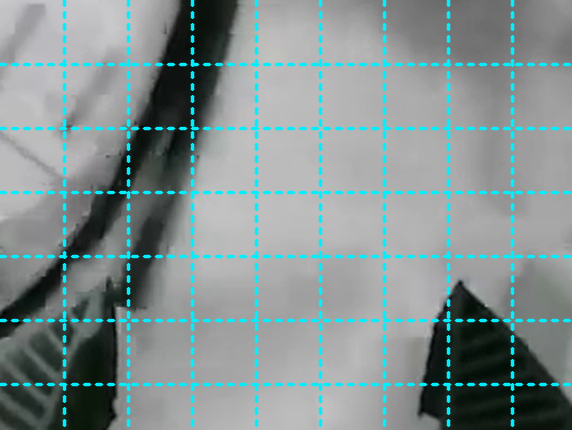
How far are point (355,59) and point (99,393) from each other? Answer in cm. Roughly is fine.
about 6 centimeters
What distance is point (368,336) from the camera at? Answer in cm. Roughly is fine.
about 14 centimeters
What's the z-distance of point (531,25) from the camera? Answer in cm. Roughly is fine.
about 13 centimeters
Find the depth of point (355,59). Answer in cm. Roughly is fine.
about 13 centimeters
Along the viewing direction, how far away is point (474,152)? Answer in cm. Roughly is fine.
about 13 centimeters
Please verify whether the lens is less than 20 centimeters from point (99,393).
yes
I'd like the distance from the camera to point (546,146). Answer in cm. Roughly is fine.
about 13 centimeters
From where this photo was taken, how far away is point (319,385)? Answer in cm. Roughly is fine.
about 14 centimeters
